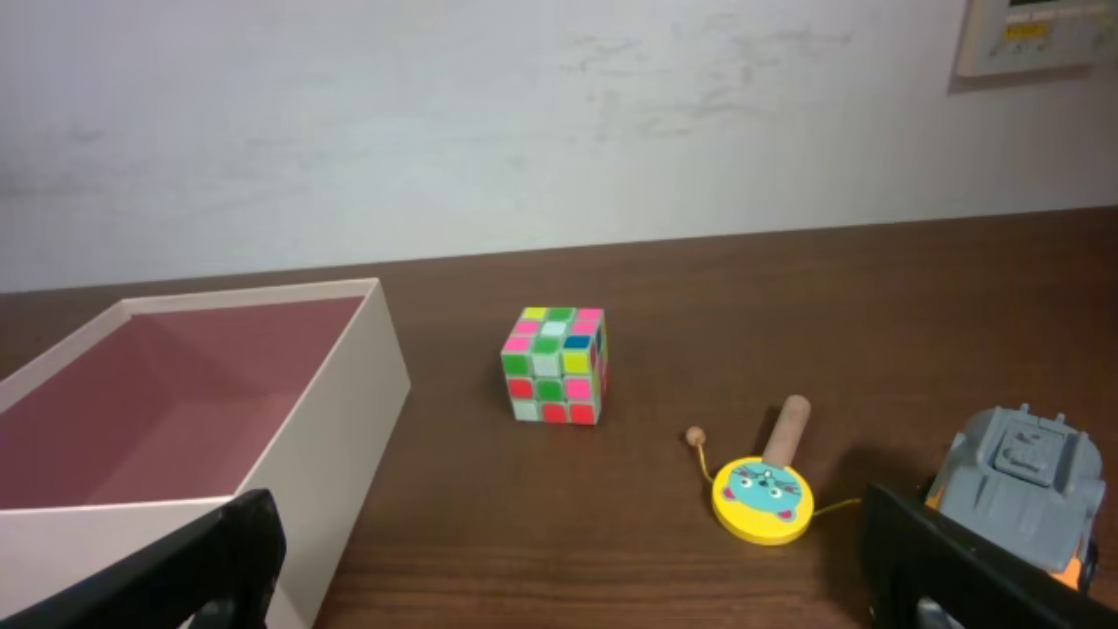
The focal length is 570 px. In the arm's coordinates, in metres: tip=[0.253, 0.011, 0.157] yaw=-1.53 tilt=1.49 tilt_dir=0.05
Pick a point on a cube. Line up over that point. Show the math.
Cube: pixel (556, 352)
Spot straight below the gripper: below the image
Gap right in the image ~ -0.012 m
Gap up in the image ~ 0.228 m
Image right, in the arm's axes = (cos(yaw), sin(yaw)) = (cos(-1.53), sin(-1.53)) = (0.041, -0.999)
Image up, in the arm's axes = (-sin(yaw), cos(yaw)) = (0.999, 0.041)
Move = gap right * image right + gap up * image up = -0.012 * (0.041, -0.999) + 0.228 * (0.999, 0.041) = (0.227, 0.021) m
New position = tip + move = (0.253, 0.011) + (0.227, 0.021) = (0.480, 0.032) m
Length of the move = sqrt(0.227**2 + 0.021**2) = 0.228 m
Already lined up (within 0.02 m)? 0.228 >= 0.02, so no
